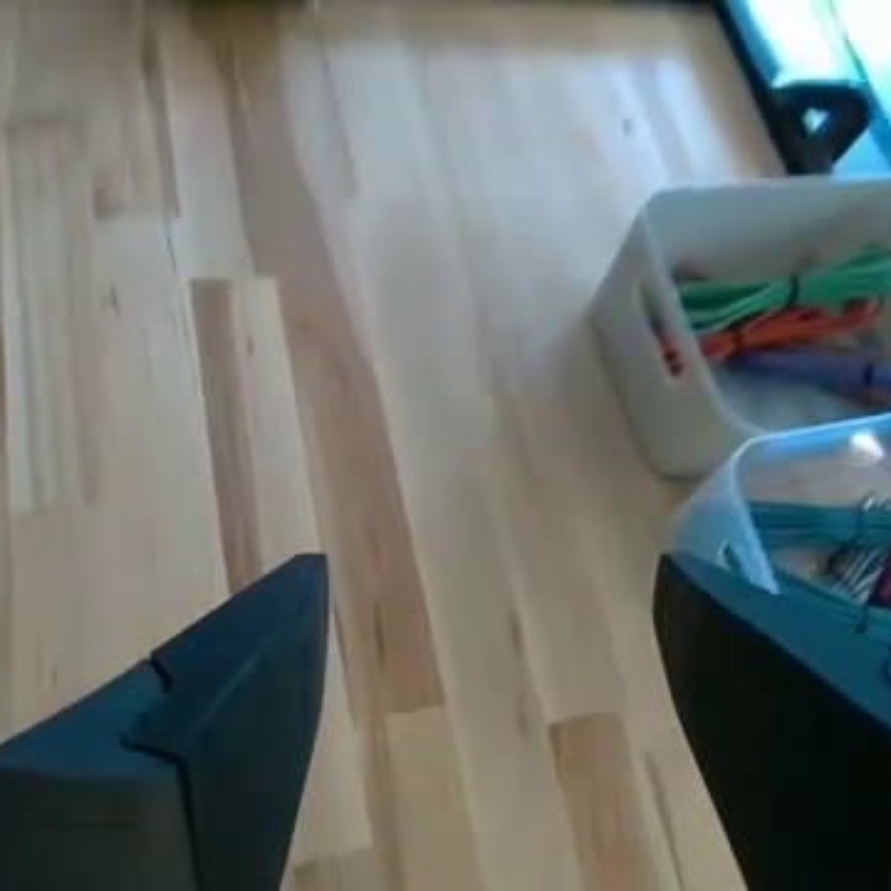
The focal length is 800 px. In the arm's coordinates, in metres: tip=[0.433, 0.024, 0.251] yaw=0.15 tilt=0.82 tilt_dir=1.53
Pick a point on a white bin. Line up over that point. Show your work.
White bin: at (785, 335)
Spot straight below the gripper: (337, 744)
Offset right in the image ≈ 0.240 m
Offset up in the image ≈ 0.219 m
Image right, in the arm's axes = (cos(yaw), sin(yaw)) = (cos(0.15), sin(0.15)) = (0.989, 0.149)
Image up, in the arm's axes = (-sin(yaw), cos(yaw)) = (-0.149, 0.989)
Move = offset right × image right + offset up × image up = 0.240 × (0.989, 0.149) + 0.219 × (-0.149, 0.989) = (0.205, 0.252) m
New position = tip + move = (0.433, 0.024) + (0.205, 0.252) = (0.638, 0.276) m
Length of the move = √(0.205² + 0.252²) = 0.325 m
Lined up before the move (within 0.02 m)? 0.325 ≥ 0.02, so no
